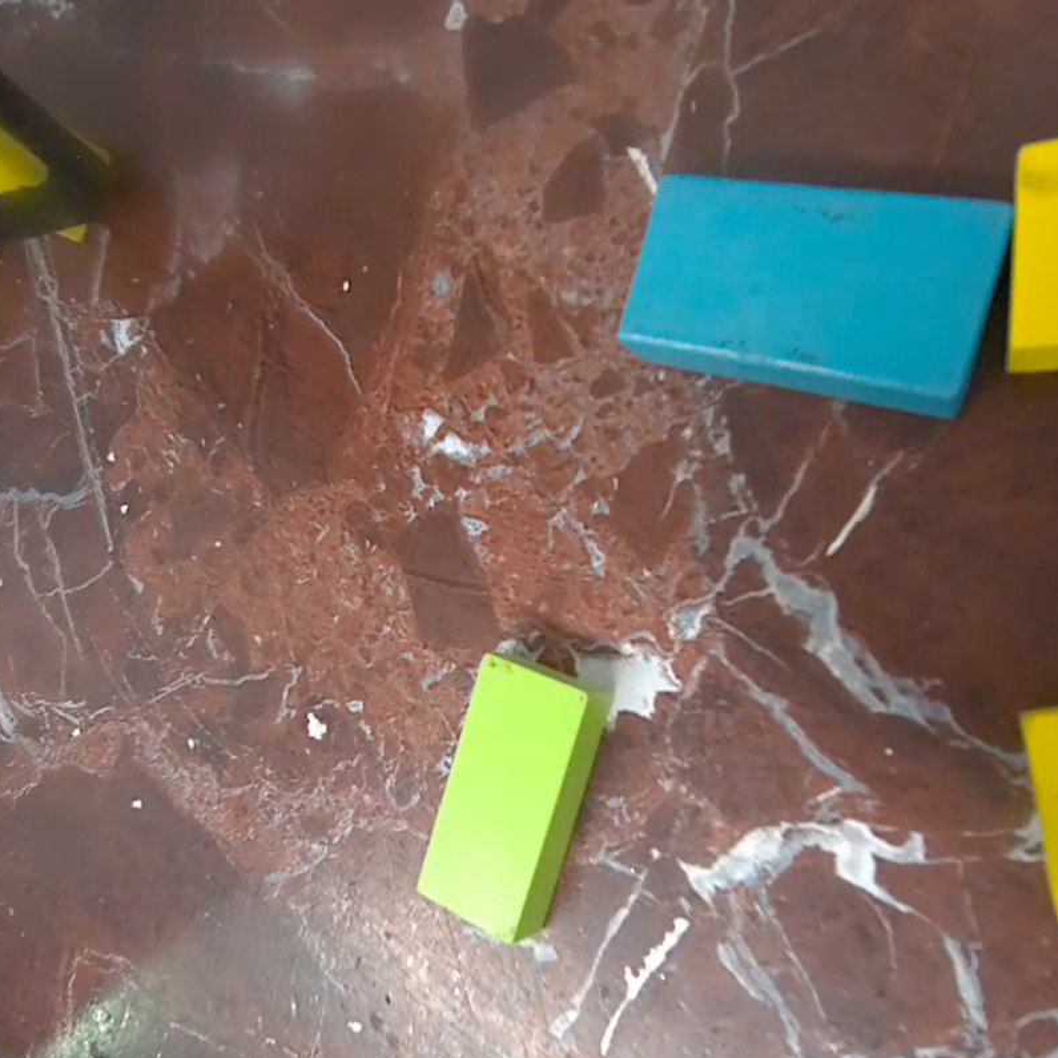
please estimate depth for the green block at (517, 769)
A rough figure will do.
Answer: Around 7 inches
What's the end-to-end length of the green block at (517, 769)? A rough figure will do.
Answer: Around 2 inches
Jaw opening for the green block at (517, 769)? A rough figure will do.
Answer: Around 1 inch
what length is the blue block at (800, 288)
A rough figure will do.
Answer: Around 2 inches
